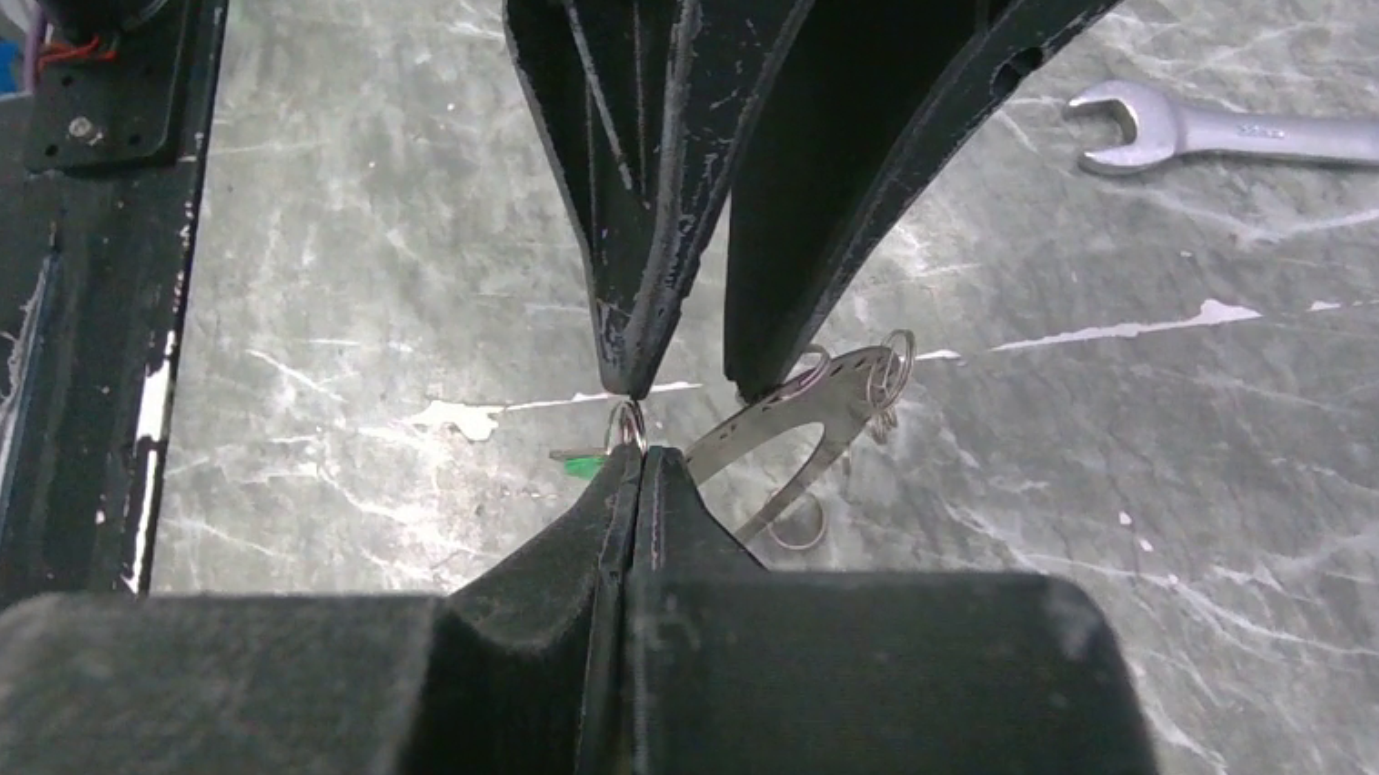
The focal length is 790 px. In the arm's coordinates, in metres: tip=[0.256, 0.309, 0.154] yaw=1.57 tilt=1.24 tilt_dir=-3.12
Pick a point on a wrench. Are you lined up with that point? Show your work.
Wrench: pixel (1172, 126)
Where the gripper would land, going straight down: (697, 566)
Offset right in the image ≈ 0.195 m
Offset up in the image ≈ 0.169 m
Image right, in the arm's axes = (cos(yaw), sin(yaw)) = (cos(1.57), sin(1.57)) = (0.001, 1.000)
Image up, in the arm's axes = (-sin(yaw), cos(yaw)) = (-1.000, 0.001)
Move = offset right × image right + offset up × image up = 0.195 × (0.001, 1.000) + 0.169 × (-1.000, 0.001) = (-0.169, 0.195) m
New position = tip + move = (0.256, 0.309) + (-0.169, 0.195) = (0.087, 0.504) m
Length of the move = √((-0.169)² + 0.195²) = 0.258 m
Lined up (within 0.02 m)? 0.258 ≥ 0.02, so no
